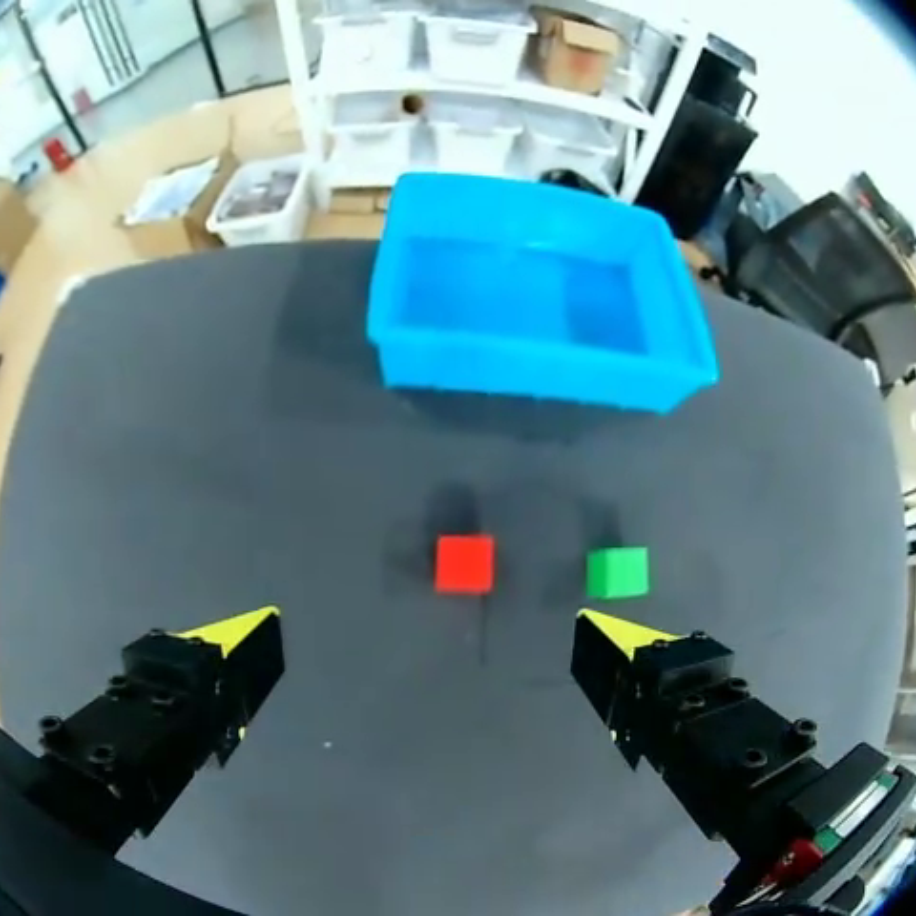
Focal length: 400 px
- which is nearer, the table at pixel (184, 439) or the green cube at pixel (619, 569)
1) the green cube 2) the table
- 1) the green cube
- Ignore everything else; how wide is the red cube at pixel (466, 562)?
1) 1.9 centimeters 2) 3.3 centimeters
- 2) 3.3 centimeters
- Please estimate how far the red cube at pixel (466, 562) lies from the table.
1) 22.2 centimeters 2) 10.6 centimeters
- 1) 22.2 centimeters
- distance from camera to the blue plastic box?
1) 23.4 centimeters 2) 11.0 centimeters
- 1) 23.4 centimeters
